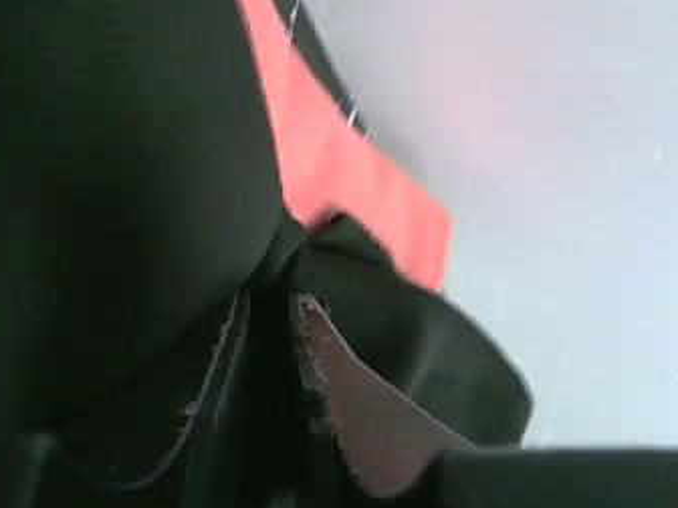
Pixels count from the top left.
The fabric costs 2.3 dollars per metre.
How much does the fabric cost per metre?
2.3 dollars
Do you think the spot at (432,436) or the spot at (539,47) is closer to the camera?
The spot at (432,436), it seems.
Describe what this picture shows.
A close-up view of dark and coral-pink pieces of fabric with some frayed edges, lying on a pale grey surface.
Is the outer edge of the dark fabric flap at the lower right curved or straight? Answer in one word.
Curved
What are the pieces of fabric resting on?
The pieces of fabric are resting on a pale grey surface.
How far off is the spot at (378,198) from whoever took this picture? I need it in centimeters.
Maybe 19.4 centimeters.
